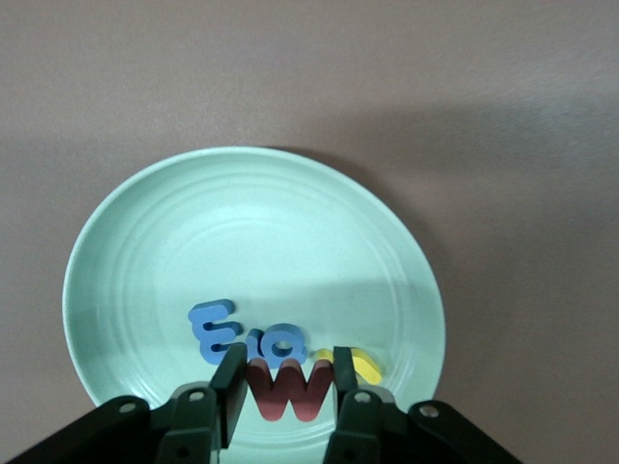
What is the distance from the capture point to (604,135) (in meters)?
0.180

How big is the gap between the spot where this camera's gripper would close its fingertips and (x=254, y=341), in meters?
0.052

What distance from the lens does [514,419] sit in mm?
224

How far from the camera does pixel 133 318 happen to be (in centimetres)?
21.8

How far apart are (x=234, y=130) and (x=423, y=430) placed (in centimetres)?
15.7

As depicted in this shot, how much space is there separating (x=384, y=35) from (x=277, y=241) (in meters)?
0.114

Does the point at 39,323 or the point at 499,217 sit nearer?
the point at 499,217

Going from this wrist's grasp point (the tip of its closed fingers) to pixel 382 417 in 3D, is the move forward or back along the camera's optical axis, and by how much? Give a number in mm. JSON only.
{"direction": "back", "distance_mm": 54}

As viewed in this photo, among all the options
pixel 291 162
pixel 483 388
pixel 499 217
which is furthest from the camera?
pixel 483 388

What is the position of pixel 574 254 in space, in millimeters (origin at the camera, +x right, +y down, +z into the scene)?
(138, 10, 195)

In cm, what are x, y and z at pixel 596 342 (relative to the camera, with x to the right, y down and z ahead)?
(15.8, 5.9, 20.7)

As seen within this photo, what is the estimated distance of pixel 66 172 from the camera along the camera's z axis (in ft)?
0.675

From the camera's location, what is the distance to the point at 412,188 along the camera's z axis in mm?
193

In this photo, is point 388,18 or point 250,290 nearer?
point 388,18

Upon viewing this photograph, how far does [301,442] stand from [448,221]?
0.157 metres

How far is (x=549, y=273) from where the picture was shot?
19.9 cm

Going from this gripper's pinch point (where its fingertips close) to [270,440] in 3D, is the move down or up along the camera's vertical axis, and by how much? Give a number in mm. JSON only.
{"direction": "down", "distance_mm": 64}

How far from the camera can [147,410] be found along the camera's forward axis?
4.35 inches

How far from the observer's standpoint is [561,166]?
7.27 inches

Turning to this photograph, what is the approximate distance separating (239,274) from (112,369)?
95 millimetres

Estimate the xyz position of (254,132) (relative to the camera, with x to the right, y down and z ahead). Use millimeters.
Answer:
(-30, -53, 192)

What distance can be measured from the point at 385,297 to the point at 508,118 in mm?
108

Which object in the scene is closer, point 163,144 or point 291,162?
point 291,162

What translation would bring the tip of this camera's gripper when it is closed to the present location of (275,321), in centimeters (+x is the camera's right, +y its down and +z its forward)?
(-1.1, -1.3, 5.1)

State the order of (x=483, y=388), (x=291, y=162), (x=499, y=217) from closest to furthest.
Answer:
(x=291, y=162), (x=499, y=217), (x=483, y=388)

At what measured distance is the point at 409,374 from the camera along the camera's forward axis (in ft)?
0.663
